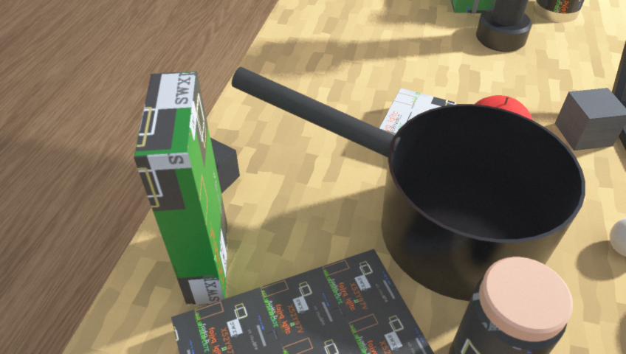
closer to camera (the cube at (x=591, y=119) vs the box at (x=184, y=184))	The box
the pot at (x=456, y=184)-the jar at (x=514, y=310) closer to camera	The jar
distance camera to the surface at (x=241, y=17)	221.7 cm
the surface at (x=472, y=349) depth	38.0 cm
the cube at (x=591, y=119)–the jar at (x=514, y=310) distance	33.3 cm
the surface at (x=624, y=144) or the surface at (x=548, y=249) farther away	The surface at (x=624, y=144)
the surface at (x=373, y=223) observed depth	54.1 cm
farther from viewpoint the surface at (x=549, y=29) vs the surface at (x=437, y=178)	The surface at (x=549, y=29)
